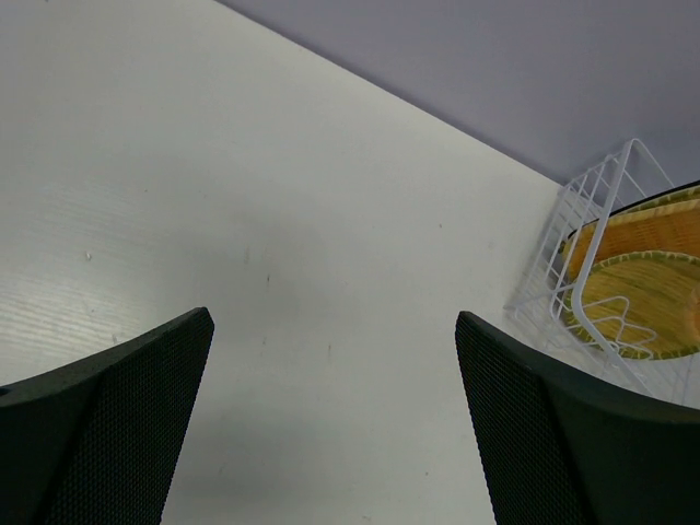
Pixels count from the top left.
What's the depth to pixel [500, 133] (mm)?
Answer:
That's 578mm.
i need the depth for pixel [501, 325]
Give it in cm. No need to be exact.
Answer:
Pixel [501, 325] sits about 52cm away.
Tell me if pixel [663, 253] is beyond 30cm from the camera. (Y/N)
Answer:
Y
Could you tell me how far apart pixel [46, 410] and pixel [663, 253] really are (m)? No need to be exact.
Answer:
Around 0.56m.
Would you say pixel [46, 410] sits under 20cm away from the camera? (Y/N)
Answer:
Y
